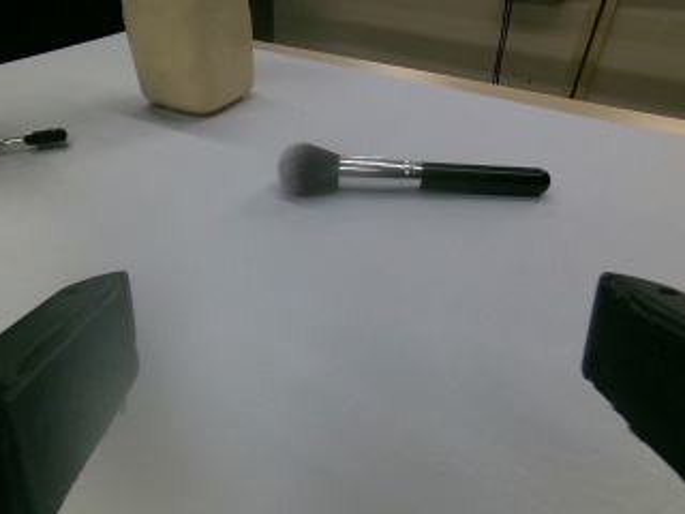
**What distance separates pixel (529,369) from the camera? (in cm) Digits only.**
19.0

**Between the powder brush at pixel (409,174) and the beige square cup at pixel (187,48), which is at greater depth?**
beige square cup

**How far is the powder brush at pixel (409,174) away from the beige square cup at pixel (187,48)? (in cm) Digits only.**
19.8

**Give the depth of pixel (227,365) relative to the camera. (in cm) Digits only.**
18.7

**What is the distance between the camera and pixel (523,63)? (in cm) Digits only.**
138.6

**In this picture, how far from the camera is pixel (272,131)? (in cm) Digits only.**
36.2

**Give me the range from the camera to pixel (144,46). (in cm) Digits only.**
35.6

